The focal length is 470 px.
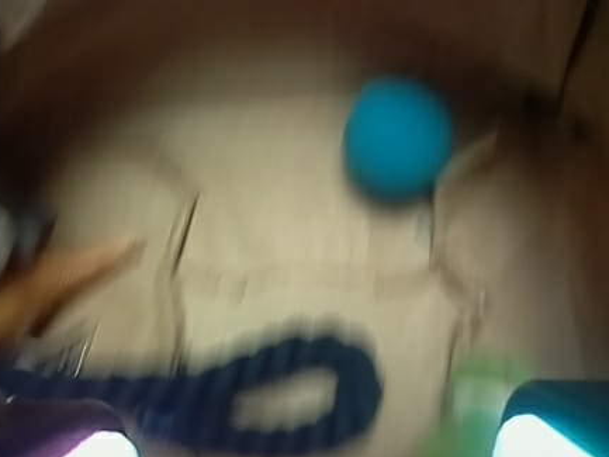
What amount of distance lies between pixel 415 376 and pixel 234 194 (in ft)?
0.350

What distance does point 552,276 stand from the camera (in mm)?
182

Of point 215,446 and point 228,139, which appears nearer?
point 215,446

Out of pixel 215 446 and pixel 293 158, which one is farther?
pixel 293 158

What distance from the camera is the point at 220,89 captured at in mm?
212

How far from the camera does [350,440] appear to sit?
0.163 metres

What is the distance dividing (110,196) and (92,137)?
0.100ft

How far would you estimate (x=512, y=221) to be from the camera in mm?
193

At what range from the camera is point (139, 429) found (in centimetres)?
14.7

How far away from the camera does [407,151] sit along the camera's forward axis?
176 mm

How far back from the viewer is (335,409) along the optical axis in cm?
16.5

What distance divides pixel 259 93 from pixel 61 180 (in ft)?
0.318

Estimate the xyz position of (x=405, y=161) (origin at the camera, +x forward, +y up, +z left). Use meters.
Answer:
(0.177, 0.025, -0.038)

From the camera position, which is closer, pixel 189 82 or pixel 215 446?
pixel 215 446

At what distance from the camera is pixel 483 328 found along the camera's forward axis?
0.180m

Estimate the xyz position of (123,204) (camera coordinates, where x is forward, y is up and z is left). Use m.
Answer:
(0.202, 0.011, 0.079)

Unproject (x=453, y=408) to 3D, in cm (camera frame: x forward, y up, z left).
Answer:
(15.0, -6.0, -5.0)

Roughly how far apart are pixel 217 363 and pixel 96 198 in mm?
95

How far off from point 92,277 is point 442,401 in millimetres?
148

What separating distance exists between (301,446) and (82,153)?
15.7 cm

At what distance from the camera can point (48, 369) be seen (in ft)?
0.508
